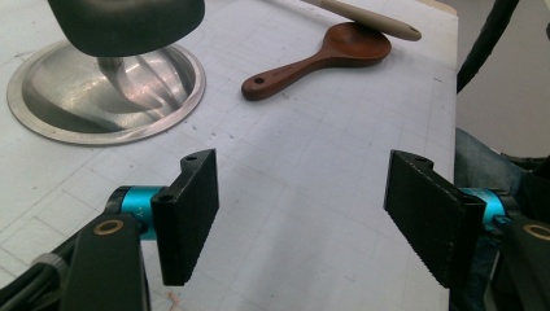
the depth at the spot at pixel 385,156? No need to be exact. 0.24 m
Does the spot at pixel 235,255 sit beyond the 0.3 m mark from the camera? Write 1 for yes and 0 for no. 0
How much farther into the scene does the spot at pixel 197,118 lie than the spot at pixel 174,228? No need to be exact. 0.16 m
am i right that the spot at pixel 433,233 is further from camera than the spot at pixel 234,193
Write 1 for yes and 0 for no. 0
